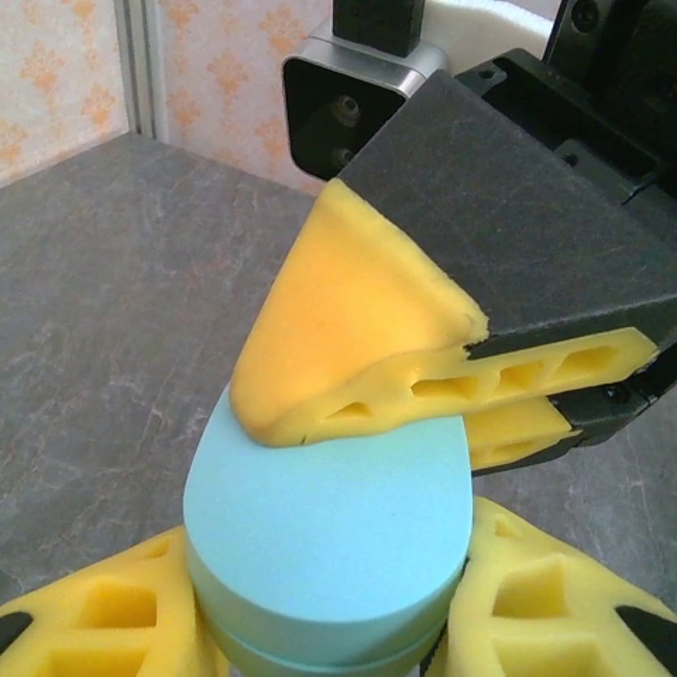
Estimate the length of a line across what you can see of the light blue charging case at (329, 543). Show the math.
Actual span ~ 3.5 cm
Edge pixels: (185, 526), (464, 560)
Span in pixels = sqrt((464 - 185)**2 + (560 - 526)**2) = 281 px
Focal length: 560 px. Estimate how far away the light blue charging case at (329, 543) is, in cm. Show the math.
Distance from the camera = focal length * actual span / span in pixels = 560 * 3.5 / 281 = 7.0 cm
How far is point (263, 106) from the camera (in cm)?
68.6
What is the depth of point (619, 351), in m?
0.084
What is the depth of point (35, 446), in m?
0.372
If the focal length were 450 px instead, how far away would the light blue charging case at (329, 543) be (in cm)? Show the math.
Distance from the camera = focal length * actual span / span in pixels = 450 * 3.5 / 281 = 5.6 cm
